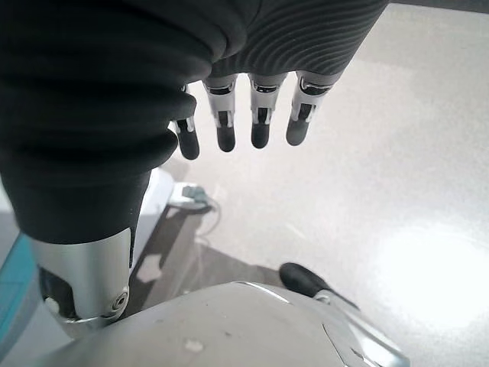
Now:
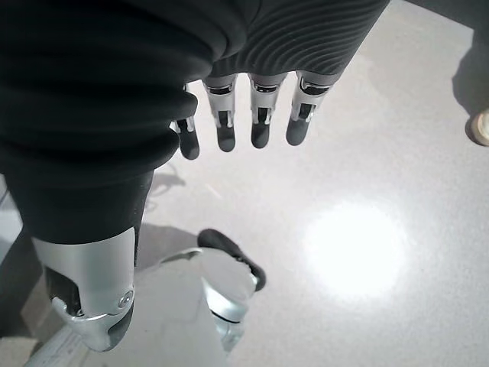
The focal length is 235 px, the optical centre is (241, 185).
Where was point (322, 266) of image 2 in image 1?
[426, 299]
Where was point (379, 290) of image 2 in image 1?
out of view
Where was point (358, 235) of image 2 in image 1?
[465, 261]
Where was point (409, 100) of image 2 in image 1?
out of view
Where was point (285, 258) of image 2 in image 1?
[379, 291]
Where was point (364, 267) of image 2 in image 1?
[479, 299]
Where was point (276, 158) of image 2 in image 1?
[352, 184]
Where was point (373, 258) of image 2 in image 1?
out of view
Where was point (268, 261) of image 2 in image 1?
[360, 295]
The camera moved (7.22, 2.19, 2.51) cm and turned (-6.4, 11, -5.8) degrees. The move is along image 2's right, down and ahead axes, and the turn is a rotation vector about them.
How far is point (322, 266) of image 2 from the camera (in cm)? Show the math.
Same point in image 1: (426, 299)
Lens distortion: small
With the camera's turn undone = (426, 299) rotated by (6.4, -11, 5.8) degrees = (347, 271)
Disparity in x = 347 - 322 = 25 px
Pixels from centre = 347 - 241 = 106 px
Depth = (focal length × move right - pixels from centre × move ahead) / disparity = (235 × 7.22 - 106 × 2.51) / 25 = (1696.7 - 266.06) / 25 = 1430.64 / 25 = 57.2 cm
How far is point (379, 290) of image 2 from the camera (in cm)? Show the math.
Same point in image 1: out of view, so can't triangulate
Depth by eye ≈ 56.0 cm
